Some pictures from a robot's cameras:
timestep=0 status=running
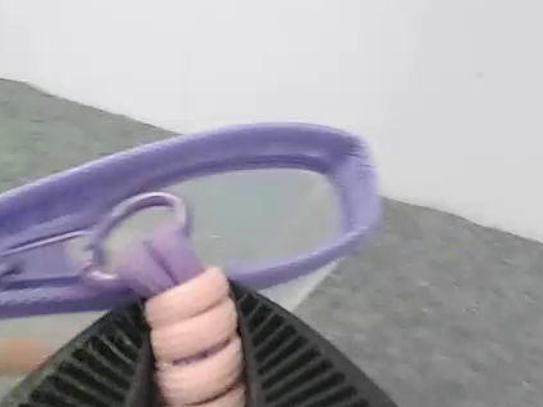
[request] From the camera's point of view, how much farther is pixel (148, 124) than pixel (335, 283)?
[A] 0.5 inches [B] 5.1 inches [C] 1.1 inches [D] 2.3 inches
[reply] B
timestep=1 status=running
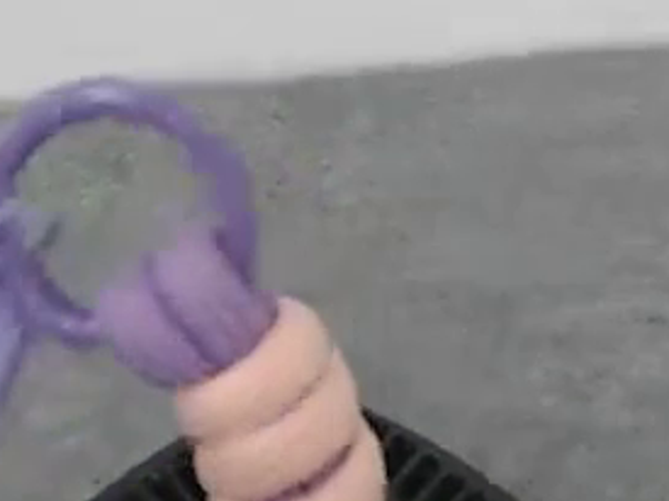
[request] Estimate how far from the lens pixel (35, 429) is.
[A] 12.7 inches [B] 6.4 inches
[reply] A
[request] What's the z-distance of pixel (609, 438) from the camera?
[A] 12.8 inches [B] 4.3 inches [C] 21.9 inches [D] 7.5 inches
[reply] A
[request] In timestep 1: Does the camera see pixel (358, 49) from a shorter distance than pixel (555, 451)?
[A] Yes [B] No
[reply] B
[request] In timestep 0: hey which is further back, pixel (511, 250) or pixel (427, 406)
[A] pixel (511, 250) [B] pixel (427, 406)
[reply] A
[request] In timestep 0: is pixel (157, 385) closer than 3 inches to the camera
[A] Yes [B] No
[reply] B
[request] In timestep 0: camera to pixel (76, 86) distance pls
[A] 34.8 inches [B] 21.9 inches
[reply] B
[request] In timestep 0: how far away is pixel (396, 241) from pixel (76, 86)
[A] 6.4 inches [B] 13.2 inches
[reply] B
